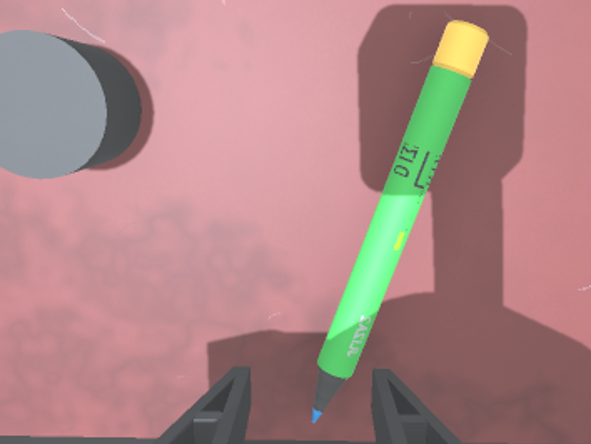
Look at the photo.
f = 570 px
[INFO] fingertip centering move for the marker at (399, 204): Right 2.4 centimeters, up 4.2 centimeters
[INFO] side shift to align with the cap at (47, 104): Left 5.7 centimeters
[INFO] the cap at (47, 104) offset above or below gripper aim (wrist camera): Up 6.8 centimeters
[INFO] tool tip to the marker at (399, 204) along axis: 2.2 centimeters
